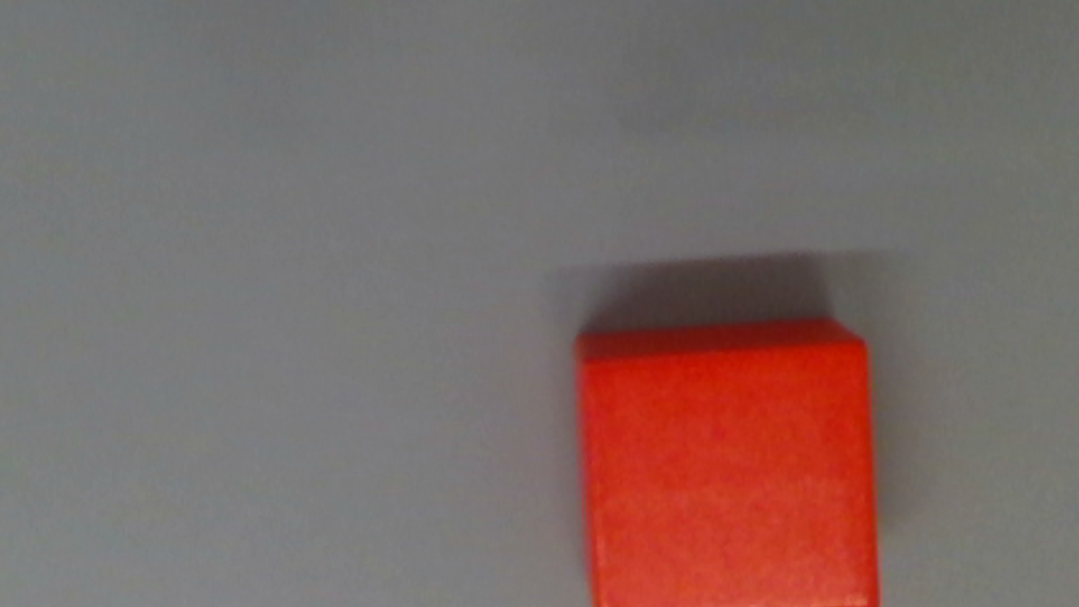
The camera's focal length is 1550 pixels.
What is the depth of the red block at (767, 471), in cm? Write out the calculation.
Actual span ≈ 4.5 cm
Endpoints: (585, 484), (870, 465)
Span in the image = √((870 - 585)² + (484 - 465)²) = 286 px
Depth = focal length × actual span / span in the image = 1550 × 4.5 / 286 = 24.4 cm
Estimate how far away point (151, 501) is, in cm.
26.4
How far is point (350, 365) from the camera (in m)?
0.26
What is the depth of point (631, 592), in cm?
24.7
